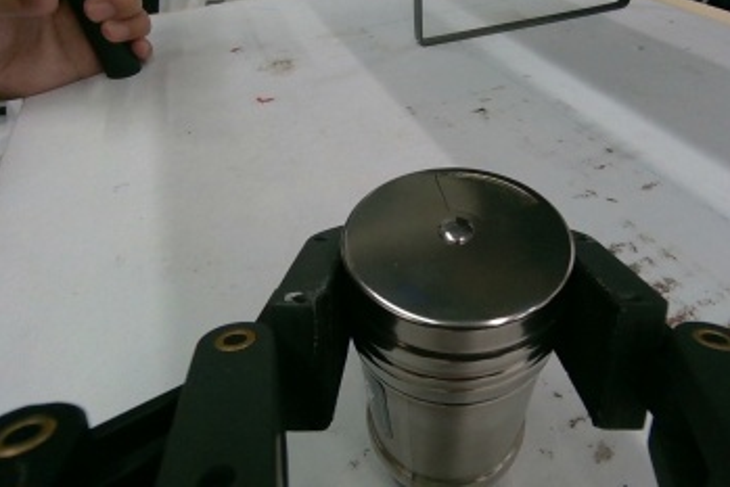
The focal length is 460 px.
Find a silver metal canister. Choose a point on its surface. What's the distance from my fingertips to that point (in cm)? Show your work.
Where the fingertips would meet: at (441, 262), depth: about 11.2 cm
Silver metal canister: at (457, 241), depth: about 6.6 cm
Forward = object depth - fingertip depth = 6.6 - 11.2 = -4.6 cm
Right of the fingertips: about -0.1 cm
Down from the fingertips: about -0.6 cm
Straight-line distance = sqrt(forward^2 + right^2 + down^2) = sqrt((-4.6)^2 + (-0.1)^2 + (-0.6)^2) = 4.6 cm
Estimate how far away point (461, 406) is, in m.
0.068
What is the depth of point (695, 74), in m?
0.299
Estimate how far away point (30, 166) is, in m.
0.247
